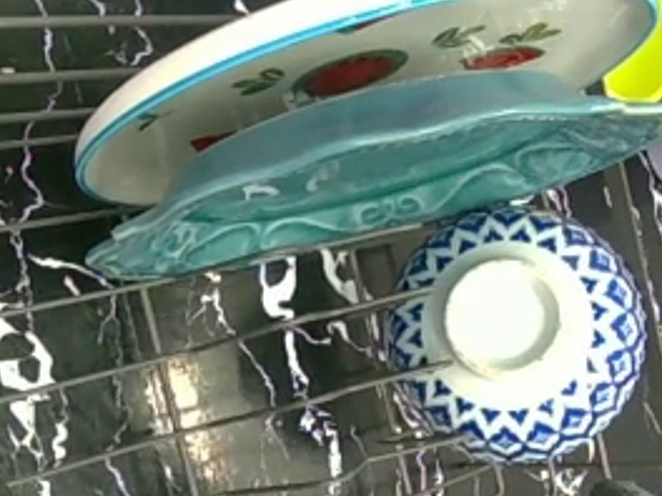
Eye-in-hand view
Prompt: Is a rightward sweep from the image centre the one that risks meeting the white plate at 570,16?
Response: yes

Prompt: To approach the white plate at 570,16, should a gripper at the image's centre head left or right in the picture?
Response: right

